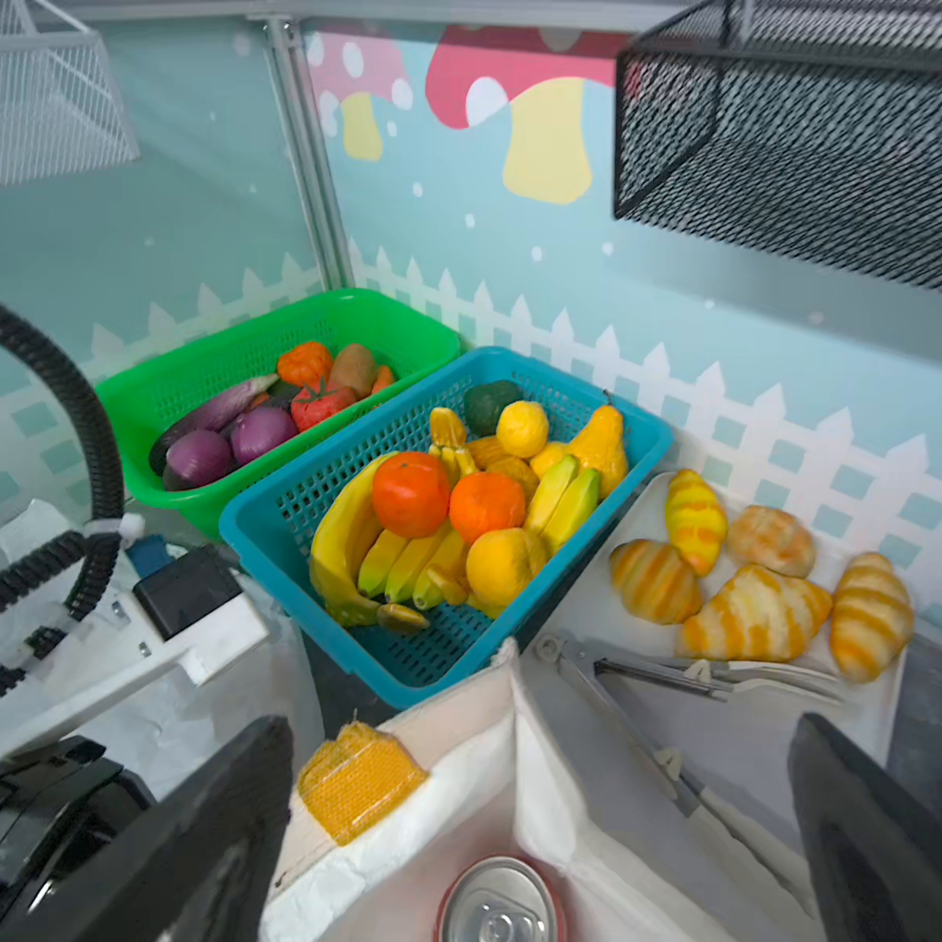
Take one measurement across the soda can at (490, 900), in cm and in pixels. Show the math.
True size ~ 5.4 cm
Opposite edges: (443, 900), (554, 900)
Size in the image = 554 - 443 = 111 px
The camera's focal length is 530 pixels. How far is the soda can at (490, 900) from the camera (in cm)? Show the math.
Depth = focal length * true size / size in the image = 530 * 5.4 / 111 = 25.8 cm
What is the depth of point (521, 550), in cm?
43.3
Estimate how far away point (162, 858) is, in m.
0.07
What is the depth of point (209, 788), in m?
0.07
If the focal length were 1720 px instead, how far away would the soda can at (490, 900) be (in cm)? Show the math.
Depth = focal length * true size / size in the image = 1720 * 5.4 / 111 = 83.7 cm
